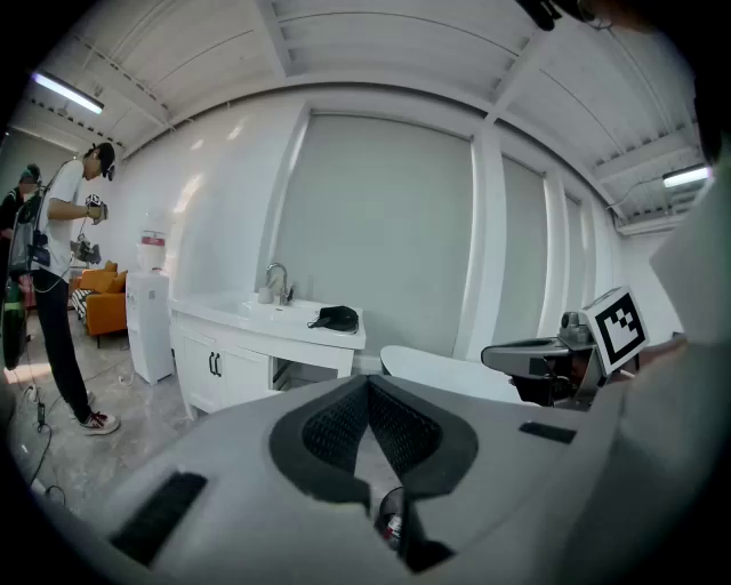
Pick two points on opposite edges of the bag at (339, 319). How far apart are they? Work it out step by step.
Physical size ≈ 19.0 cm
Opposite edges: (318, 319), (358, 319)
Apparent size = 358 - 318 = 40 px
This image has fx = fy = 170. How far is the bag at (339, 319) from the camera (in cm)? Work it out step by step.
Distance from the camera = focal length * physical size / apparent size = 170 * 19.0 / 40 = 80.8 cm
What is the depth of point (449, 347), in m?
1.30
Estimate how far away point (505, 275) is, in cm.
129.0
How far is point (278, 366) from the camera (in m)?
0.71
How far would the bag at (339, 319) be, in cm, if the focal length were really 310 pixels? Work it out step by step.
Distance from the camera = focal length * physical size / apparent size = 310 * 19.0 / 40 = 147.2 cm
